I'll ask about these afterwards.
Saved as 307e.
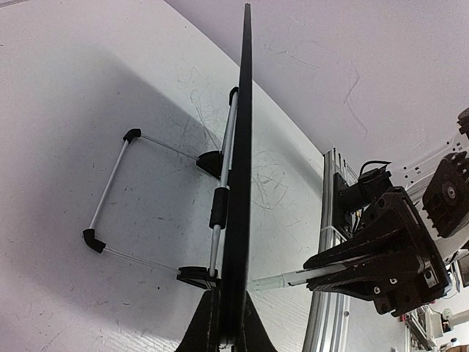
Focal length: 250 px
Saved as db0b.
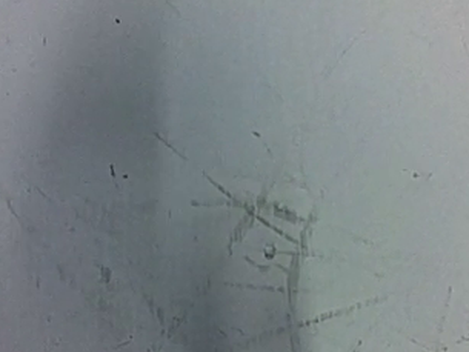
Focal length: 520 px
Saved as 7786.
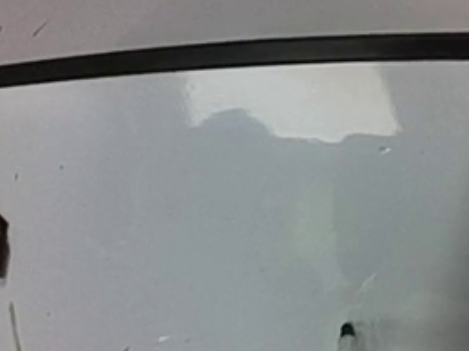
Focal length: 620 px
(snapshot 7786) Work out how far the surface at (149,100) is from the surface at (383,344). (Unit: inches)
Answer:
3.1
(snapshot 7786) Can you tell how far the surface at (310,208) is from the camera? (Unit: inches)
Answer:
5.3
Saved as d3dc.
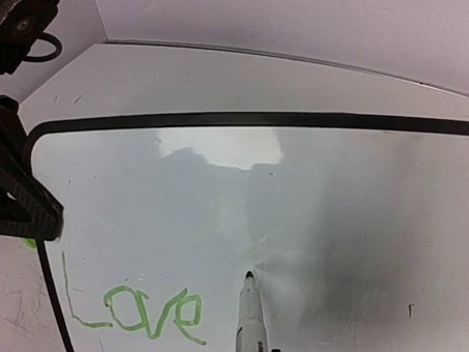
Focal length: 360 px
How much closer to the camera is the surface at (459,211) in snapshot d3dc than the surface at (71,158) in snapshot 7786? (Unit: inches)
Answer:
1.1
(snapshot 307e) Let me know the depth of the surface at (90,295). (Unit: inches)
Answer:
7.1
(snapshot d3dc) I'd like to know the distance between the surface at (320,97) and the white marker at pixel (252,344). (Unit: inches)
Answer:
16.3
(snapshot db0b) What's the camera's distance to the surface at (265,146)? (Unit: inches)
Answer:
7.5
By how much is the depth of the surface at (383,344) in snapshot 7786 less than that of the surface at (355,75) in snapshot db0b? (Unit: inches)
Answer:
2.4
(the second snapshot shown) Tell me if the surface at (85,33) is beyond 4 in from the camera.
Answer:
Yes.
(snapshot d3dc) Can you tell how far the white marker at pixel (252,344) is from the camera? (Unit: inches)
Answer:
3.9
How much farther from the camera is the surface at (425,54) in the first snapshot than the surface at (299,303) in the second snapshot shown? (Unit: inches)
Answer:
10.9
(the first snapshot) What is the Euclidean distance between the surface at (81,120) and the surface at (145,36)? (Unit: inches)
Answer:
10.2
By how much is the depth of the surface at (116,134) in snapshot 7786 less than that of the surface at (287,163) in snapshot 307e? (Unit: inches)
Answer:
14.8
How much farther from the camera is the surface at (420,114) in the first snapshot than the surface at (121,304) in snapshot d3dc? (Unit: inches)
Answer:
14.8
